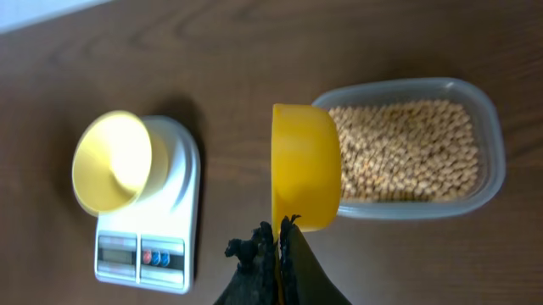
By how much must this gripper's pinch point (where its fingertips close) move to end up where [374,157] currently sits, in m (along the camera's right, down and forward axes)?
(0.100, -0.029, 0.164)

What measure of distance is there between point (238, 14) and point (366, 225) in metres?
0.342

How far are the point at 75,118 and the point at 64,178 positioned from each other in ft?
0.344

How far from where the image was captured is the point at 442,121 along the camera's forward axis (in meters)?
0.251

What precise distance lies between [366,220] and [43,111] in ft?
1.902

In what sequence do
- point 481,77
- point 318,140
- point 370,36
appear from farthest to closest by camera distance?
point 370,36 > point 481,77 > point 318,140

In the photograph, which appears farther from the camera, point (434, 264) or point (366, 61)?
point (366, 61)

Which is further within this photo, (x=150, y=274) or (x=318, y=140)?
(x=150, y=274)

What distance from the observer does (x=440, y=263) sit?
0.881ft

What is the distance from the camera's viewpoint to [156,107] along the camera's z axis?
42.1 cm

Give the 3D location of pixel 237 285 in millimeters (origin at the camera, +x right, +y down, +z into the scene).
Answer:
(-7, 31, 63)

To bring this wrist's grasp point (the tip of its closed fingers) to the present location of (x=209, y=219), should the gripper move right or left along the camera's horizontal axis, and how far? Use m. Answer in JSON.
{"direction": "left", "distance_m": 0.076}

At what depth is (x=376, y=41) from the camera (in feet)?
1.108

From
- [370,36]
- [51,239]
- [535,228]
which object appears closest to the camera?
[535,228]

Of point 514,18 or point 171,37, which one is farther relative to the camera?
point 171,37

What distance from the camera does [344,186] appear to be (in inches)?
10.11

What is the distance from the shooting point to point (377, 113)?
272 millimetres

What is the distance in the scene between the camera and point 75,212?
16.82 inches

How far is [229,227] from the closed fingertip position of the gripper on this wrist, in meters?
0.261

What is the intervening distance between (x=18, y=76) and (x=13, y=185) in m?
0.227

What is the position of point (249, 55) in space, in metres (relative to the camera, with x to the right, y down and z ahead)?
(-0.027, -0.135, 0.389)

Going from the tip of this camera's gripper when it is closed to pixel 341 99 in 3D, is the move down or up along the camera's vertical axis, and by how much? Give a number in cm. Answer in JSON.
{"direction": "up", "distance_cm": 8.5}

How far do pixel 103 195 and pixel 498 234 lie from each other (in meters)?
0.433

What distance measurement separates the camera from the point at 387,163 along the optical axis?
255mm

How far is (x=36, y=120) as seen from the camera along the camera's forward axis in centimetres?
50.5

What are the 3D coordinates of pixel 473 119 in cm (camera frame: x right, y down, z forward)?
(17.7, -2.7, 23.7)

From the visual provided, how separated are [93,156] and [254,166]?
206mm
